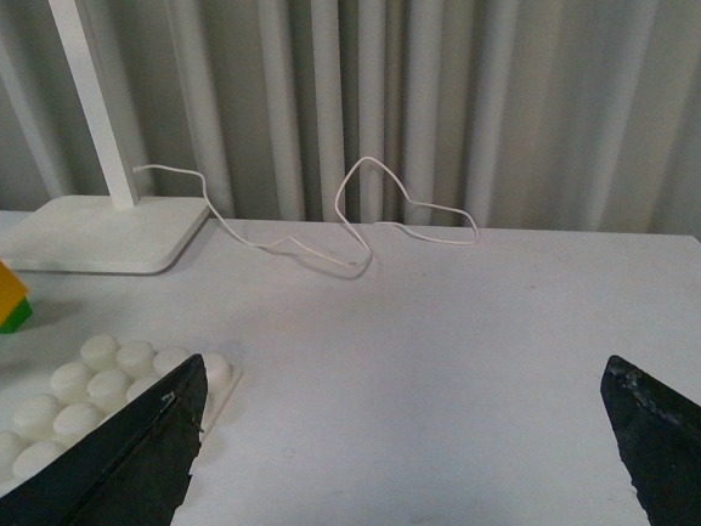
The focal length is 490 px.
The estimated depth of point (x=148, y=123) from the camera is 0.60 meters.
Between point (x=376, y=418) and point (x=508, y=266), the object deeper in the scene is point (x=508, y=266).
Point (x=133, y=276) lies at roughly 0.49 meters from the camera.
